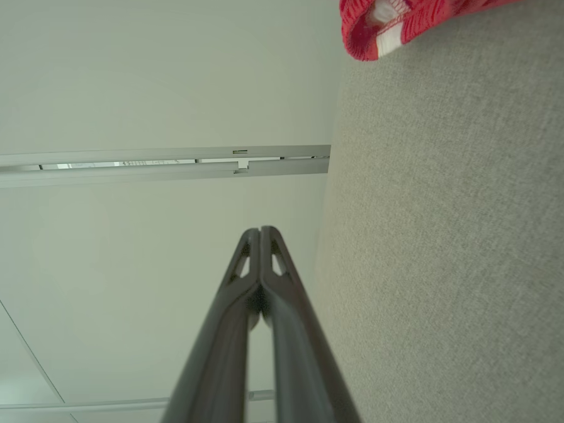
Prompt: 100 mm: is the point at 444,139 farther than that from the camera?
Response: Yes

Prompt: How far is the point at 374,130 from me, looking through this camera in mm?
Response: Estimated at 284 mm.

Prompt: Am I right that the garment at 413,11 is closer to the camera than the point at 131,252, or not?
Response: Yes

